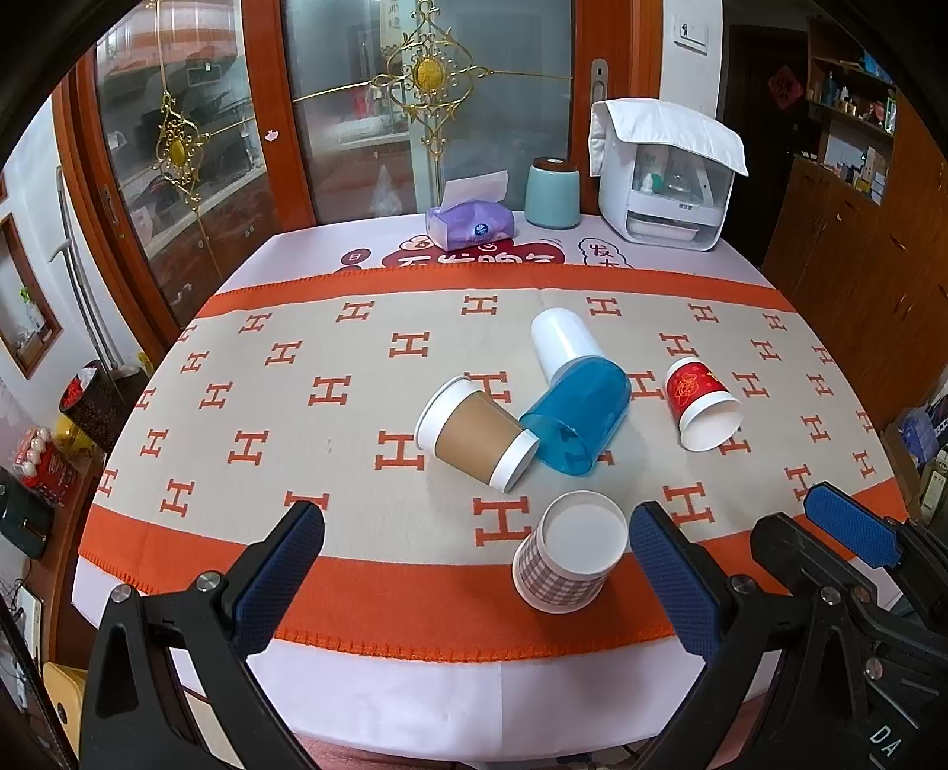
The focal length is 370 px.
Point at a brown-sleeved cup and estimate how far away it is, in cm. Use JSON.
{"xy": [477, 433], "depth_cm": 27.9}
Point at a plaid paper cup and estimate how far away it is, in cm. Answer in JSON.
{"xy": [566, 554], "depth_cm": 18.7}
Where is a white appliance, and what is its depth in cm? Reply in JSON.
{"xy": [669, 178], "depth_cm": 52.6}
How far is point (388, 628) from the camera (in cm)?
23.0
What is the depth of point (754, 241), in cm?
179.0
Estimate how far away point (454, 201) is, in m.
0.56
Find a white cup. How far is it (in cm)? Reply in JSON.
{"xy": [560, 341], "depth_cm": 35.3}
